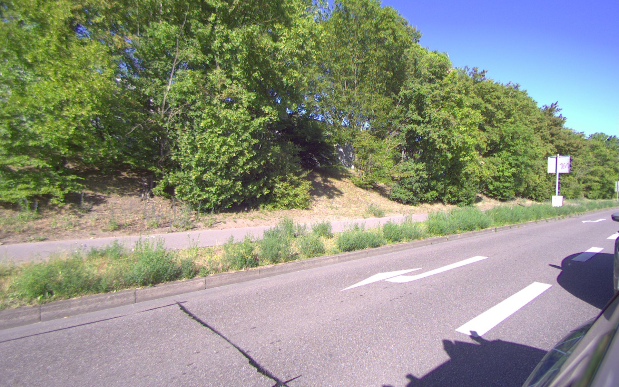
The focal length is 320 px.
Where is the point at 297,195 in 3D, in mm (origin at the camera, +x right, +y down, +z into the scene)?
(-334, 234, 13403)

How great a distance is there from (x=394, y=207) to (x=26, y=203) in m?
14.5

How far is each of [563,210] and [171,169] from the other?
911 inches

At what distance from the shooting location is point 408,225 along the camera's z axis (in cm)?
1008

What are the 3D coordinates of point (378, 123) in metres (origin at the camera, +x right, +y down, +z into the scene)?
(5.01, -4.36, 21.98)

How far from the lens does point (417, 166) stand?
1804 centimetres

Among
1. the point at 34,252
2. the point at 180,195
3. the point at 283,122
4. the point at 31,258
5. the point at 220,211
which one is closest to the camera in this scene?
the point at 31,258

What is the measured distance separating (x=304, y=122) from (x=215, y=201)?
25.0 ft

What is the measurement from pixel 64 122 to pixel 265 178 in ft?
21.2

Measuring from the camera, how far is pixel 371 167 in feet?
60.1

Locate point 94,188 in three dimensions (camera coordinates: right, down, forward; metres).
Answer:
(-6.48, -0.04, 9.85)

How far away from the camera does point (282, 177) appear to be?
12874mm

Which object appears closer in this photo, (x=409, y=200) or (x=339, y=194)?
(x=339, y=194)

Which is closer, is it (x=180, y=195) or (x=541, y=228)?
(x=180, y=195)

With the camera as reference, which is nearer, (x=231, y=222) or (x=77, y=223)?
(x=77, y=223)

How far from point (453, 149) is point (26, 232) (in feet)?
68.1

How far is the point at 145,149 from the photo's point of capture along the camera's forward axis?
1030 cm

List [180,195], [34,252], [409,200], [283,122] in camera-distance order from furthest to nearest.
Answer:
[409,200], [283,122], [180,195], [34,252]

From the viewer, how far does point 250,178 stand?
11.9 metres

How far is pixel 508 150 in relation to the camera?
89.6ft

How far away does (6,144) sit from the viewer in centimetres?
802

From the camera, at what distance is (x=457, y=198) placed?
834 inches

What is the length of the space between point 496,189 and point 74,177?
29.9m
